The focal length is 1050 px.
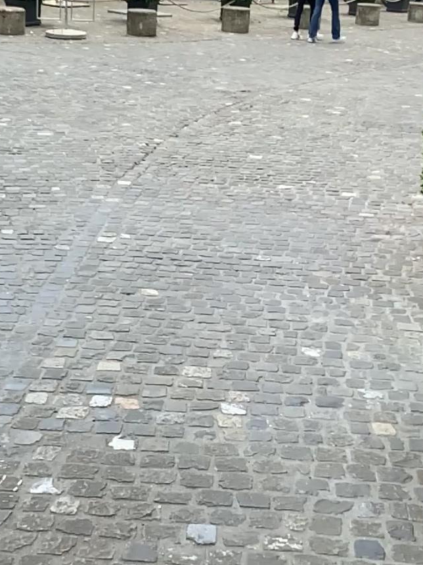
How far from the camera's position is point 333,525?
290cm

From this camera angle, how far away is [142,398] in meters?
3.72

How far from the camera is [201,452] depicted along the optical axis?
3.32 meters

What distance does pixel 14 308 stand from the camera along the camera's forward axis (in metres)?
4.58

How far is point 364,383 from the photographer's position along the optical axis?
3.92 metres

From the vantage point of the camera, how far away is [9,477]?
3103mm

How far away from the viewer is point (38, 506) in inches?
116
